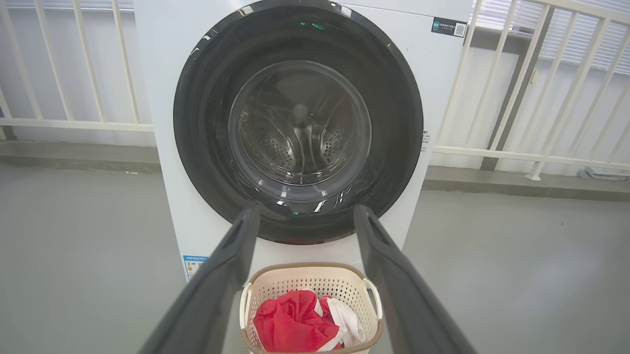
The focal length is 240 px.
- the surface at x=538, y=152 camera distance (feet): 5.0
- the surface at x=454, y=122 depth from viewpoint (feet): 4.8
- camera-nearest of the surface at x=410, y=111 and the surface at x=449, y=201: surface at x=410, y=111
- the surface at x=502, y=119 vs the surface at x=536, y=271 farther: surface at x=502, y=119
